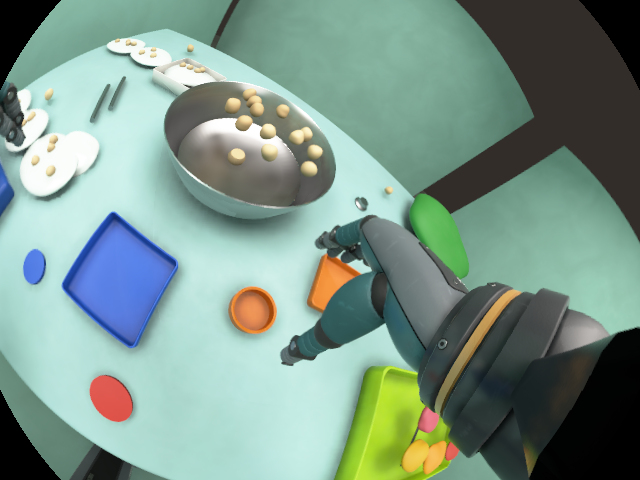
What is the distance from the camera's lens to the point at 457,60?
128.1cm

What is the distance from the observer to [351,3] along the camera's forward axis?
113.1 centimetres

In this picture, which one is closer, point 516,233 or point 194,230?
point 194,230

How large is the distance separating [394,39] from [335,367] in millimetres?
2557

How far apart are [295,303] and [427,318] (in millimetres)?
361

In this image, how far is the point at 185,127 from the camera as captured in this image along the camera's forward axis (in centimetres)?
35.4

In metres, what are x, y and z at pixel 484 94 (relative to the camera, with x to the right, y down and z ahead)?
(1.783, -1.577, 1.423)

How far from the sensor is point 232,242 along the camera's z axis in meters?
0.377

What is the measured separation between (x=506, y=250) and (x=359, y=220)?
1945 mm

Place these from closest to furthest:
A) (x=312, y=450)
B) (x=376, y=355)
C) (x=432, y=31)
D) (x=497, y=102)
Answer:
(x=312, y=450), (x=376, y=355), (x=432, y=31), (x=497, y=102)

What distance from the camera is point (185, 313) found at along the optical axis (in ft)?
0.910

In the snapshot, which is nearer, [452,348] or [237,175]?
[452,348]

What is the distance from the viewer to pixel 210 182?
1.270ft

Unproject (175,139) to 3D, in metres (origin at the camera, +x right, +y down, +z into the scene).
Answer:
(-0.287, -0.199, 0.321)

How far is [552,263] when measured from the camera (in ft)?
2.878

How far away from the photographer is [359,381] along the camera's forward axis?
40.5 cm

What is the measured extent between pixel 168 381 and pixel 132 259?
20.0cm

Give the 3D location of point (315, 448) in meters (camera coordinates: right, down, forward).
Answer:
(-0.009, 0.414, 0.278)

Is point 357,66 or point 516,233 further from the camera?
point 357,66

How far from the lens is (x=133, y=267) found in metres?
0.246

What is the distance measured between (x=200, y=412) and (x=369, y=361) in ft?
1.252

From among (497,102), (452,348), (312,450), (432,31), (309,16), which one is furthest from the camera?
(497,102)

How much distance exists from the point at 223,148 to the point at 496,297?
0.536 m
